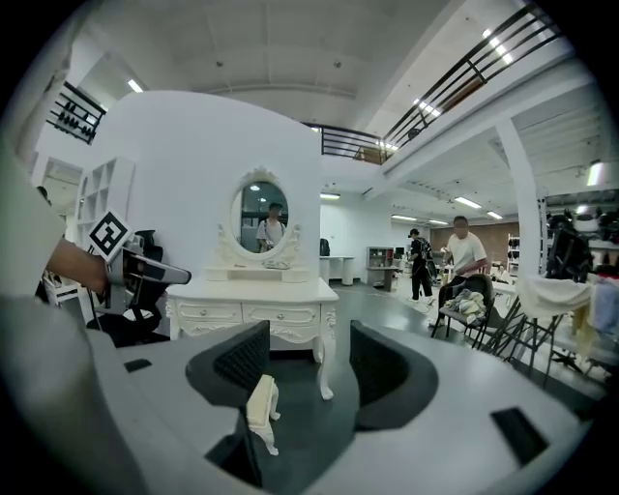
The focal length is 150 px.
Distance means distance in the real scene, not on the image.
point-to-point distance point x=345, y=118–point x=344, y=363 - 572.2 cm
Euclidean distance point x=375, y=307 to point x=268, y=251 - 225.1 cm
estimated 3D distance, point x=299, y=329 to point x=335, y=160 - 304.3 cm
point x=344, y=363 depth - 107.8 cm
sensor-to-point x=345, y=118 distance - 351.9 cm
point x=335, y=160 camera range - 265.0 cm
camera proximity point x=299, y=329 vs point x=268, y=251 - point x=299, y=329
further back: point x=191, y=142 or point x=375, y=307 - point x=375, y=307
